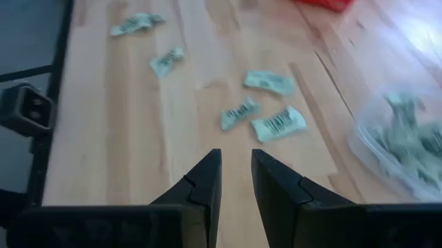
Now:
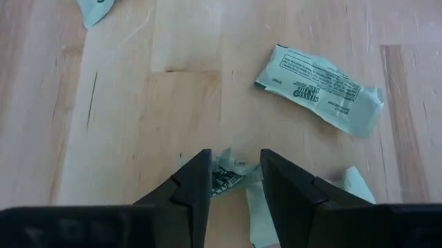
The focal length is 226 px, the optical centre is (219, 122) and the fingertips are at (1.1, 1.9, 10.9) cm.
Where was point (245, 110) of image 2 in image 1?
[242, 96]
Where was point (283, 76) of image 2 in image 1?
[254, 80]
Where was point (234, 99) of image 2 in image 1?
[236, 93]
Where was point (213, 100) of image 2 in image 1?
[227, 95]
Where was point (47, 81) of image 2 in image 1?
[144, 103]
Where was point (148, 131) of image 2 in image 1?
[202, 113]
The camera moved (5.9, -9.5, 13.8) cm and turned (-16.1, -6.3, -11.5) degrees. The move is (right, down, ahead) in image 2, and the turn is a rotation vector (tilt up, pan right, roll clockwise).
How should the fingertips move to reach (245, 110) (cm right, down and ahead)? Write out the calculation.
Match in image 1: (242, 96)
Lens distortion: small
Without the rotation = (242, 96) rotated by (16.1, 6.3, 11.5) degrees = (282, 35)
Disparity in y = 35 − 110 = -75 px
Pixels from centre = 35 − 122 = -87 px
Depth = (focal length × move down − pixels from centre × move ahead) / disparity = (226 × (-9.5) − (-87) × 13.8) / (-75) = (-2147 − (-1200.6)) / (-75) = -946.4 / (-75) = 12.6 cm
Right of the camera = (x − centre x) × depth / focal length = (245 − 219) × 12.6 / 226 = 1.4 cm
Down from the camera = (y − centre y) × depth / focal length = (110 − 122) × 12.6 / 226 = -0.7 cm
From the fingertips = (right, down, depth) − fingertips = (1.4, -0.7, 12.6) − (1.1, 1.9, 10.9) = (0.3, -2.6, 1.7) cm
If I closed now, would that point be between the fingertips? no
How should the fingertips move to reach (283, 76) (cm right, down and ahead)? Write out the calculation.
Match in image 1: (254, 80)
Lens distortion: small
Without the rotation = (254, 80) rotated by (16.1, 6.3, 11.5) degrees = (300, 19)
Disparity in y = 19 − 76 = -57 px
Pixels from centre = 19 − 122 = -103 px
Depth = (focal length × move down − pixels from centre × move ahead) / disparity = (226 × (-9.5) − (-103) × 13.8) / (-57) = (-2147 − (-1421.4)) / (-57) = -725.6 / (-57) = 12.7 cm
Right of the camera = (x − centre x) × depth / focal length = (283 − 219) × 12.7 / 226 = 3.6 cm
Down from the camera = (y − centre y) × depth / focal length = (76 − 122) × 12.7 / 226 = -2.6 cm
From the fingertips = (right, down, depth) − fingertips = (3.6, -2.6, 12.7) − (1.1, 1.9, 10.9) = (2.5, -4.5, 1.8) cm
If I closed now, would that point be between the fingertips? no
